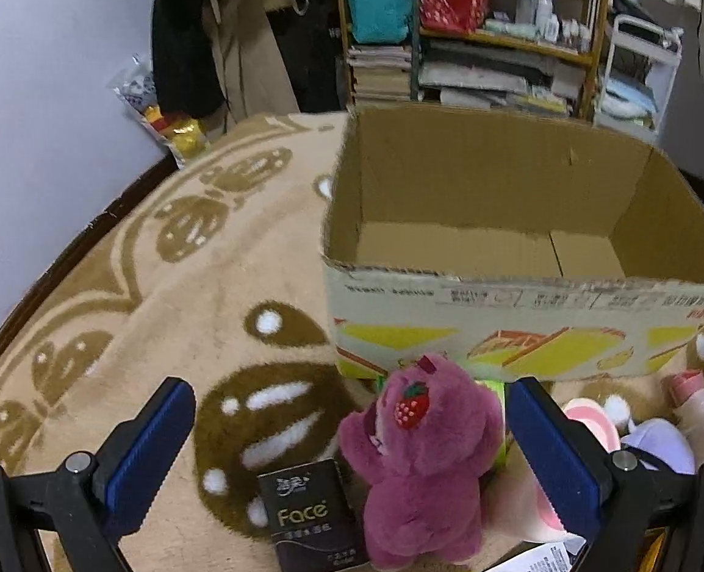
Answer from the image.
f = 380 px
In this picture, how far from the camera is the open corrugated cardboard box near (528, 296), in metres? Approximately 0.144 metres.
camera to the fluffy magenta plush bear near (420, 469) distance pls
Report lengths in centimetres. Approximately 14.6 centimetres.
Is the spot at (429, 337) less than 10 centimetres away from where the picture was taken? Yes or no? No.
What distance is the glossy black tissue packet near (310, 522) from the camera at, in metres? Approximately 0.169 metres.
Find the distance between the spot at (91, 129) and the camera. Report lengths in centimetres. Approximately 83.7 centimetres.
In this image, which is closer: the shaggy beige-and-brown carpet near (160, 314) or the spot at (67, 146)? The shaggy beige-and-brown carpet near (160, 314).
